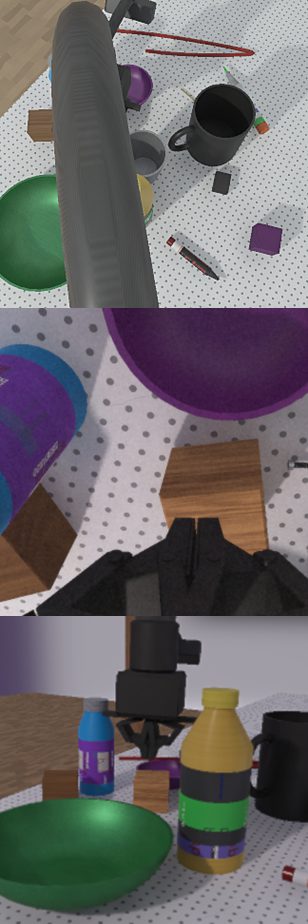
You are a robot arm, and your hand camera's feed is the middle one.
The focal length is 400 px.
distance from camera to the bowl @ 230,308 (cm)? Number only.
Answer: 14.7
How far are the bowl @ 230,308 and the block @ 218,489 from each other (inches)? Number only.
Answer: 2.6
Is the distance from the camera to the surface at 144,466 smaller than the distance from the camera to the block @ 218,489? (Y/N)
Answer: N
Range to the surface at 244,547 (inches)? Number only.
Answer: 6.2
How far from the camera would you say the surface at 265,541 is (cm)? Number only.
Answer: 15.5
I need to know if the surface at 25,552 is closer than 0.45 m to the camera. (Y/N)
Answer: Y
